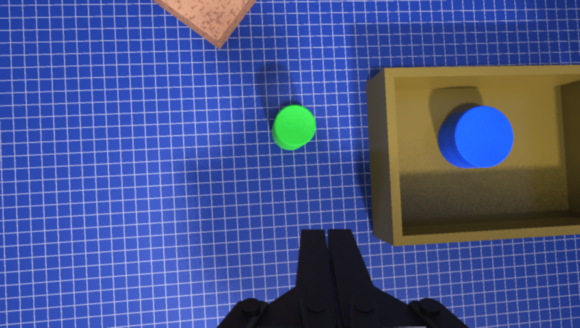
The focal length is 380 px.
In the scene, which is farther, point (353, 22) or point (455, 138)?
point (353, 22)

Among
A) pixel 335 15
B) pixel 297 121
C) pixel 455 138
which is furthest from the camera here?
pixel 335 15

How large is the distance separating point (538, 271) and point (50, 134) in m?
0.424

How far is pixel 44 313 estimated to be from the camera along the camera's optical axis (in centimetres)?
28.9

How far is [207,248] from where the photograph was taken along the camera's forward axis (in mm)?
303

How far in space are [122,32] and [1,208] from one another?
0.166 metres

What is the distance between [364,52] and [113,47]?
0.679 feet

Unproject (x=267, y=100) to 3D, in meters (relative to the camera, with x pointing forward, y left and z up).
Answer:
(0.312, 0.019, 0.053)

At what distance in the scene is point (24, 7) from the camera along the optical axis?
0.296 metres

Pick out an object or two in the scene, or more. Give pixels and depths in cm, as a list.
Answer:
- tray (474, 195): 32.3 cm
- cylinder (293, 127): 27.3 cm

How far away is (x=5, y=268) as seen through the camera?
28.8 centimetres

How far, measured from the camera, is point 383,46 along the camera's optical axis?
323mm

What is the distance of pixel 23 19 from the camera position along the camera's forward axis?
0.969 ft

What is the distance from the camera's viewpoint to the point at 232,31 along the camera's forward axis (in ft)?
1.018

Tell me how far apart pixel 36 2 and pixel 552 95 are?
0.440 meters

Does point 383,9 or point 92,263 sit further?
point 383,9

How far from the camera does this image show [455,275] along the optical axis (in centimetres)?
32.2

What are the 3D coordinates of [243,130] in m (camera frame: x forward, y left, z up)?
(0.309, 0.039, 0.027)
